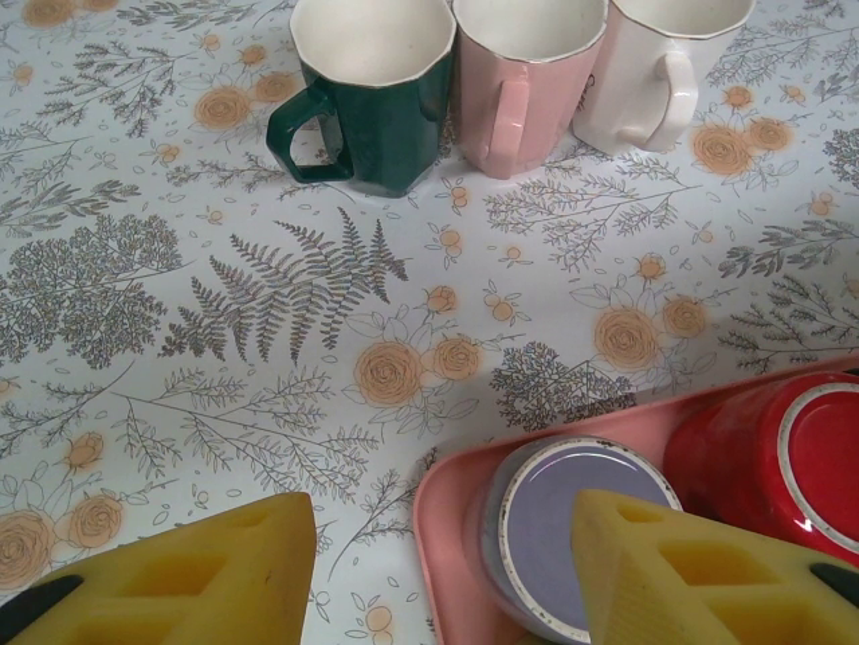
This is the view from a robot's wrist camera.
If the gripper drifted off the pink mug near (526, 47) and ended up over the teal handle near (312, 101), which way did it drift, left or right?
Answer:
Left
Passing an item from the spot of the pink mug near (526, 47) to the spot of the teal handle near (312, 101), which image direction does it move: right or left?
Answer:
Left
